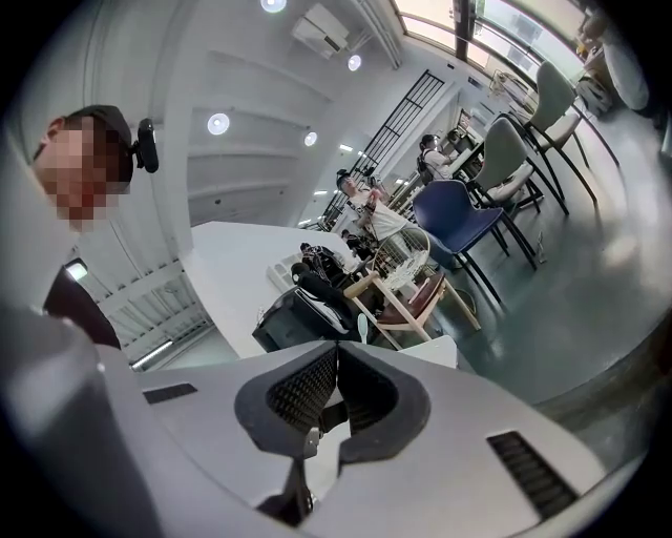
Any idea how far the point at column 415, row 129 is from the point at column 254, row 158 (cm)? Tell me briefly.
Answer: It comes to 575 cm.
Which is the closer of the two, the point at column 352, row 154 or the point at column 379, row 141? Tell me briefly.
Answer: The point at column 379, row 141 is in front.
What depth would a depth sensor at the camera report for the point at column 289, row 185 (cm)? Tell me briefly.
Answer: Estimated at 715 cm.
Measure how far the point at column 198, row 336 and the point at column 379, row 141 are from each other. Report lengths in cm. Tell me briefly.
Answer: I get 869 cm.
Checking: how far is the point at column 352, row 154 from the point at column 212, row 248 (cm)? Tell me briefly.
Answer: They're about 674 cm apart.
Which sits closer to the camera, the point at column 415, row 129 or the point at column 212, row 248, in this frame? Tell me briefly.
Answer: The point at column 212, row 248 is closer to the camera.
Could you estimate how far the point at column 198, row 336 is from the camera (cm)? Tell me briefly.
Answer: The depth is 334 cm.
